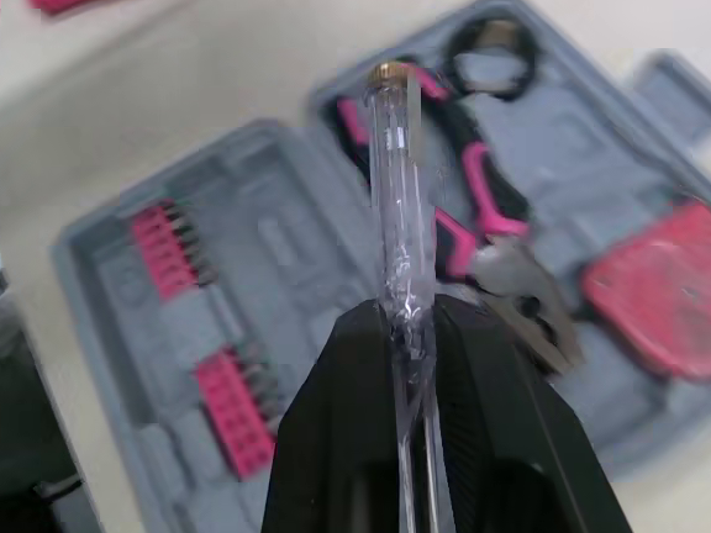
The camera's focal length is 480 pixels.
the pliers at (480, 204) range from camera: 7.6 inches
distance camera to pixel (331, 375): 2.7 inches
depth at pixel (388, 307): 3.7 inches
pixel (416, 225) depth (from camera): 3.8 inches
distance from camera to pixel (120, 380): 7.8 inches
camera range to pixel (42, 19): 11.8 inches
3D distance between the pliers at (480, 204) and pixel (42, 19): 11.8 inches
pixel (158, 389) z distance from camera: 7.9 inches
